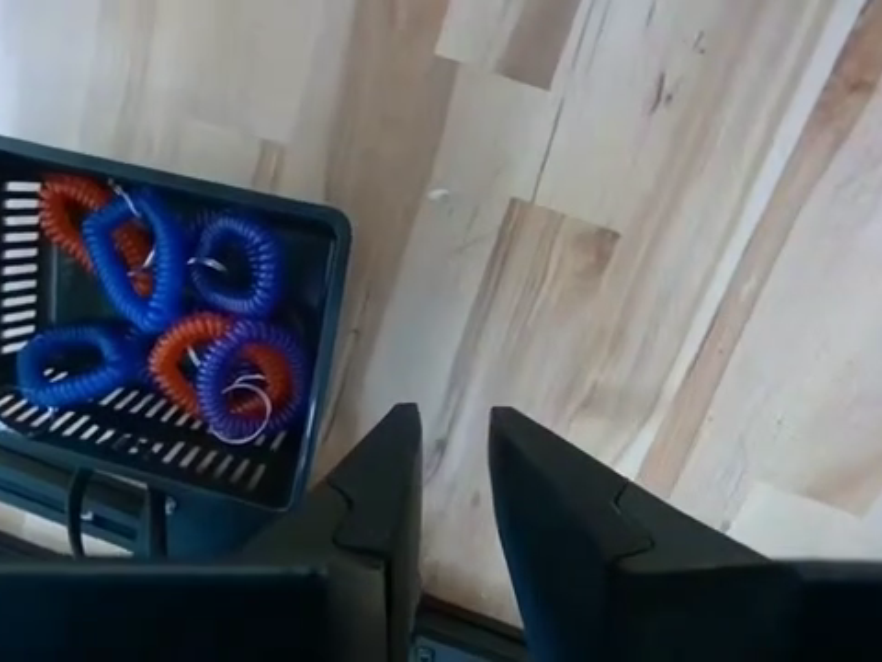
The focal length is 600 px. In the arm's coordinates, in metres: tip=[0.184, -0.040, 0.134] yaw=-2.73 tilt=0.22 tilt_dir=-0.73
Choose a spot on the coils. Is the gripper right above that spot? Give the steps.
Coils: at (153, 302)
Where the gripper would land: (453, 334)
Offset right in the image ≈ -0.111 m
Offset up in the image ≈ 0.016 m
Image right, in the arm's axes = (cos(yaw), sin(yaw)) = (cos(-2.73), sin(-2.73)) = (-0.916, -0.400)
Image up, in the arm's axes = (-sin(yaw), cos(yaw)) = (0.400, -0.916)
Move = offset right × image right + offset up × image up = -0.111 × (-0.916, -0.400) + 0.016 × (0.400, -0.916) = (0.108, 0.030) m
New position = tip + move = (0.184, -0.040) + (0.108, 0.030) = (0.292, -0.010) m
Length of the move = √(0.108² + 0.030²) = 0.112 m
Lined up (within 0.02 m)? 0.112 ≥ 0.02, so no
